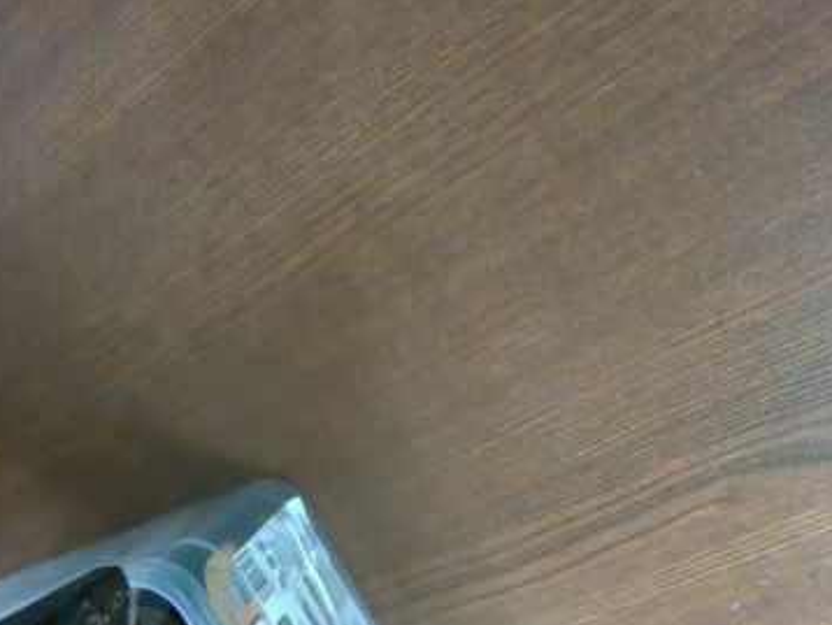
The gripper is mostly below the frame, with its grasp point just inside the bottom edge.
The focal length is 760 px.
<question>How far in front of the end effector tip, along its axis, is the container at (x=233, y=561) (centimetres)?</question>
<answer>16.3 centimetres</answer>
<question>To center the gripper on the container, go left or right?</question>
<answer>left</answer>
